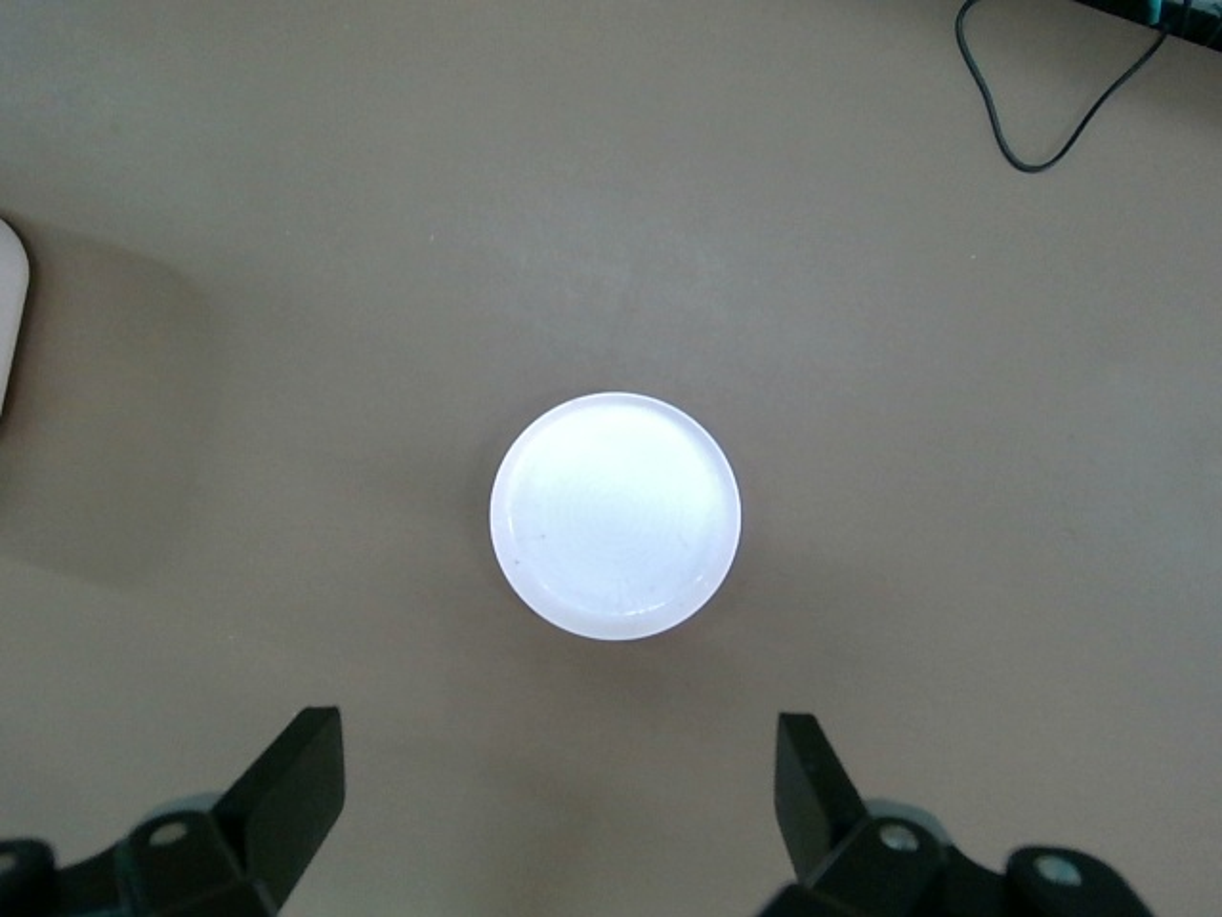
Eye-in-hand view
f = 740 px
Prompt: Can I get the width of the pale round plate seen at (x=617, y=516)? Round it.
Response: Probably around 7 inches.

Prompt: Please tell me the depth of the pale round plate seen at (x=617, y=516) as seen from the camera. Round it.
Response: Around 22 inches.

